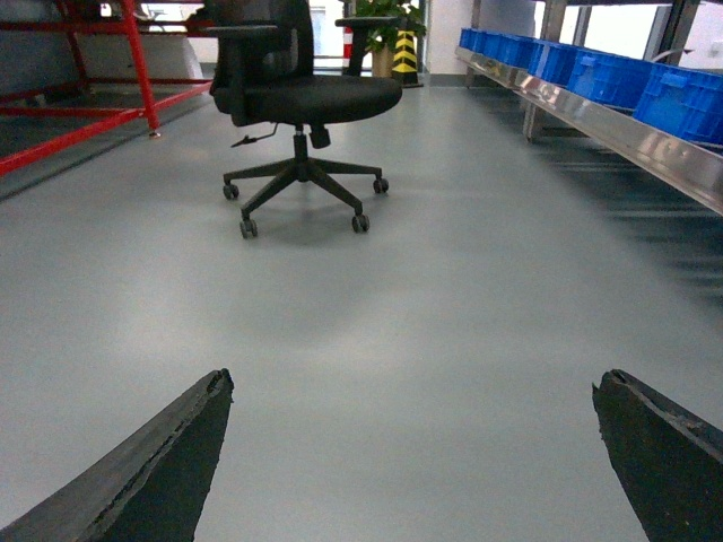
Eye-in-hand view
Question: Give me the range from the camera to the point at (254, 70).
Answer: It's about 151.2 cm away.

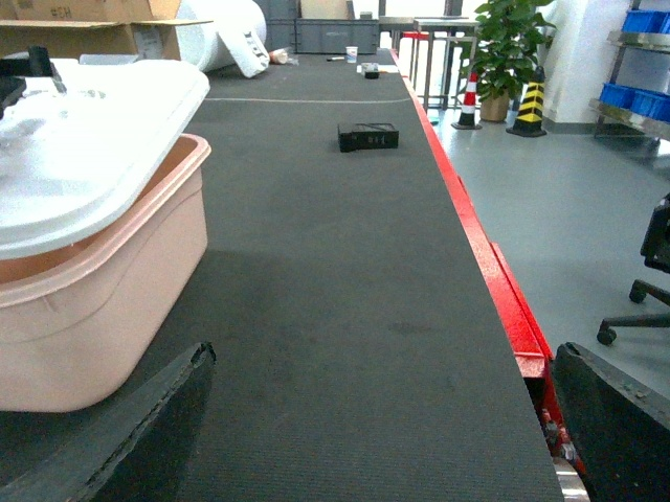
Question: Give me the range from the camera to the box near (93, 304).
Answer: It's about 29.0 cm away.

